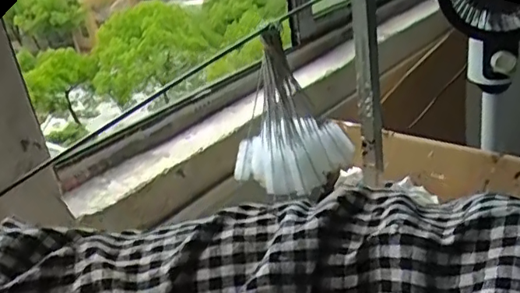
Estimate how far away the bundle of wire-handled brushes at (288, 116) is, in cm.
68.5
